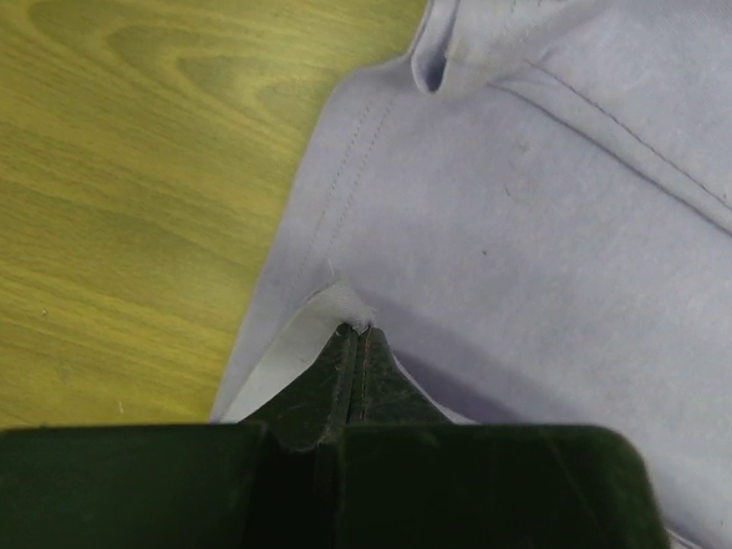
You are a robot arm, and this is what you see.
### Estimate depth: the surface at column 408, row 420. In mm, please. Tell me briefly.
Roughly 77 millimeters.

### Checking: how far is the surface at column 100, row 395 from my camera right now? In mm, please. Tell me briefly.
Estimated at 203 millimeters.

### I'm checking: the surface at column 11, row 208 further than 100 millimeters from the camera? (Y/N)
Y

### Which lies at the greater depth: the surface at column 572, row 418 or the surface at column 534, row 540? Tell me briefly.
The surface at column 572, row 418, it's more distant.

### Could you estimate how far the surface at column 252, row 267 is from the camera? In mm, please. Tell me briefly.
It's roughly 181 millimeters from the lens.

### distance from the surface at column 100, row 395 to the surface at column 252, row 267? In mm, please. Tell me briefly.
My estimate is 89 millimeters.

